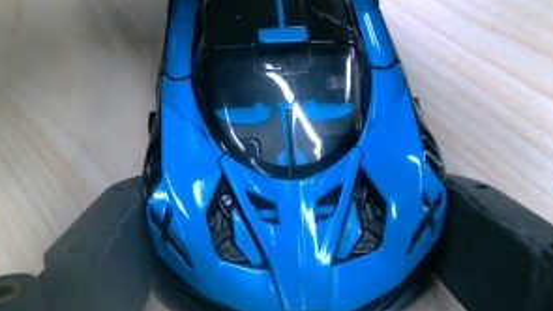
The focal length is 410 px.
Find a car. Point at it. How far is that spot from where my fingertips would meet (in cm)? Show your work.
Where the fingertips would meet: at (290, 201), depth ≈ 11.2 cm
Car: at (295, 192), depth ≈ 8.8 cm
Ahead = object depth − fingertip depth = 8.8 − 11.2 = -2.4 cm
Right of the fingertips ≈ -0.1 cm
Down from the fingertips ≈ -0.3 cm
Distance = √(ahead² + right² + down²) = √((-2.4)² + (-0.1)² + (-0.3)²) = 2.4 cm
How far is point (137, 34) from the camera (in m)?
0.147
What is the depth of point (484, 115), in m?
0.127
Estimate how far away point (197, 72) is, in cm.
8.5
